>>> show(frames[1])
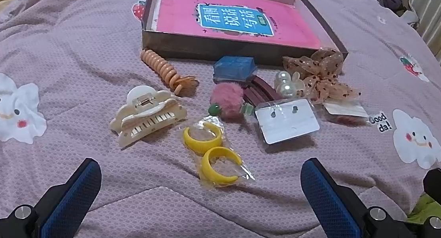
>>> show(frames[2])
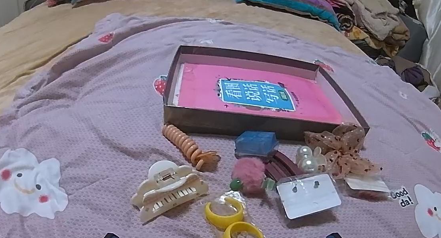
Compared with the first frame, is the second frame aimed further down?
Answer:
no
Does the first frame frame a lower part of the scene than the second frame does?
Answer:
yes
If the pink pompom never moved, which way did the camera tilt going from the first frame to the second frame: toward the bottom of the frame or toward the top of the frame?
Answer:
toward the top of the frame
